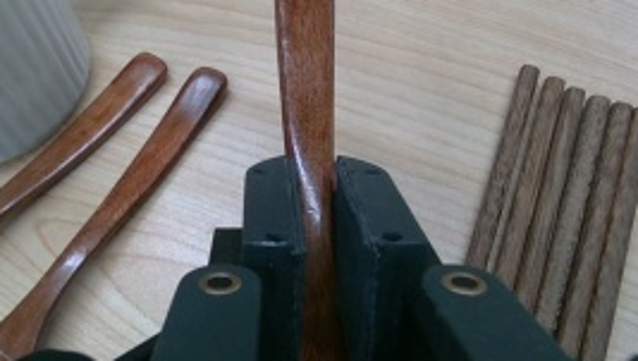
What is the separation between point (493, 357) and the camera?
60 mm

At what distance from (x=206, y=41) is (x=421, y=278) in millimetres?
166

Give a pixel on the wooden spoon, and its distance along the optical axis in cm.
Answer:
[302,34], 10.5 cm

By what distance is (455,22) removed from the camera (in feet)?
0.716

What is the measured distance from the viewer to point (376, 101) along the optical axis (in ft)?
0.651

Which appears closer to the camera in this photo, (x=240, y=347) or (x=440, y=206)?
(x=240, y=347)

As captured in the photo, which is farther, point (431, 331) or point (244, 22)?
point (244, 22)

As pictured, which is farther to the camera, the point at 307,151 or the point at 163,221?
the point at 163,221

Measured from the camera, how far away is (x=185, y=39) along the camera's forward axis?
0.213m

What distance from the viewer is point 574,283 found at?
15.9 cm

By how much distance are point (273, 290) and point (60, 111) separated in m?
0.144

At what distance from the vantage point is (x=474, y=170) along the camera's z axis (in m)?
0.184

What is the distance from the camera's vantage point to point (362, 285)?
0.265 feet

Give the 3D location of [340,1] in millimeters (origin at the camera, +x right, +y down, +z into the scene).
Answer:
(9, -78, 224)

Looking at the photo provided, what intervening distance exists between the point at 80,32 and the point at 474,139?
0.154 meters

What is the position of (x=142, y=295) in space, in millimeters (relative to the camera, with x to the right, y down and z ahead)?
(-56, 36, 161)

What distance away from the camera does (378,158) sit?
186mm

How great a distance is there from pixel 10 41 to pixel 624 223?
19.7 cm
